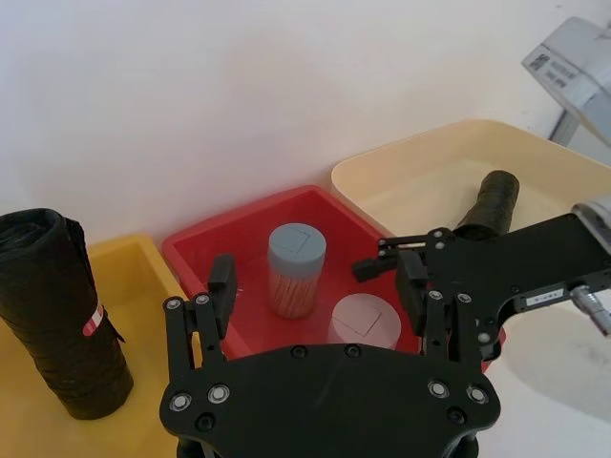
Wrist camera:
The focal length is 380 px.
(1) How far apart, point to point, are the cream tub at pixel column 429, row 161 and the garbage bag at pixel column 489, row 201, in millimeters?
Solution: Best guess: 114 mm.
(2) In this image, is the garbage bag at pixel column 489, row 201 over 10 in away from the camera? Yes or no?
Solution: Yes
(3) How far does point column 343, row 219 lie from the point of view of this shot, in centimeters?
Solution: Its depth is about 39.4 cm.
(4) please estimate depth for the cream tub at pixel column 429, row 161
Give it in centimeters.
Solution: It's 57.8 cm away.
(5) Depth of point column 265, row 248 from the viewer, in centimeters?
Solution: Close to 42.0 cm.
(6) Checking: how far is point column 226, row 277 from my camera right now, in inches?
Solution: About 6.5 in from the camera.
